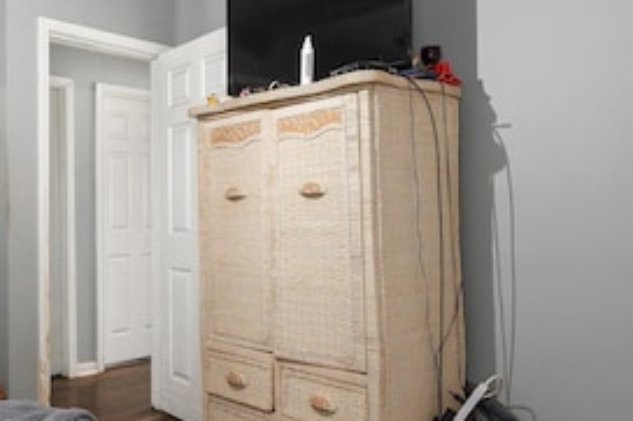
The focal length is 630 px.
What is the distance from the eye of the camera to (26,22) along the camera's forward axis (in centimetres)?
301

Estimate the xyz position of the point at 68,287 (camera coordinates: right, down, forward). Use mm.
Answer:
(-1795, 555, 4276)

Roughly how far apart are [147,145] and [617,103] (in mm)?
3325

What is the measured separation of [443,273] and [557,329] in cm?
42

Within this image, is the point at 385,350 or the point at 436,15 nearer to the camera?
the point at 385,350

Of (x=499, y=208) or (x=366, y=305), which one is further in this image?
(x=499, y=208)

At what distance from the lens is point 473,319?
264 cm

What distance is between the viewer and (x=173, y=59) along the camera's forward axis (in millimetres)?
3534

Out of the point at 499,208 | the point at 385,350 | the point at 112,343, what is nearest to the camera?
the point at 385,350

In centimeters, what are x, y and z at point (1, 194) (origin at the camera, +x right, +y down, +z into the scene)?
(-160, -8, 294)

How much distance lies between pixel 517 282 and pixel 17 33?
2.55 meters

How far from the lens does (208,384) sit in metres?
2.70

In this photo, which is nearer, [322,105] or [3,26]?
[322,105]

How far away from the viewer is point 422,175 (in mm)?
2436

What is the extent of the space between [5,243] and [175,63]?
1.39 m

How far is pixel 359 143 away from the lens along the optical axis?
2190 mm

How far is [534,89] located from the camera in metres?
2.52

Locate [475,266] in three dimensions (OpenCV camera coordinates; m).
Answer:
(0.58, 0.22, 2.64)

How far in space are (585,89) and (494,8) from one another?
0.46 metres

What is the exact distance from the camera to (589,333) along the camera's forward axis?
2.41m

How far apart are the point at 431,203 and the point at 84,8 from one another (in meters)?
2.15

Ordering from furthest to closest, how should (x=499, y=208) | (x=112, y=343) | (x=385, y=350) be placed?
(x=112, y=343) > (x=499, y=208) > (x=385, y=350)

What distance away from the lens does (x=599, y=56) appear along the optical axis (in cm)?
240
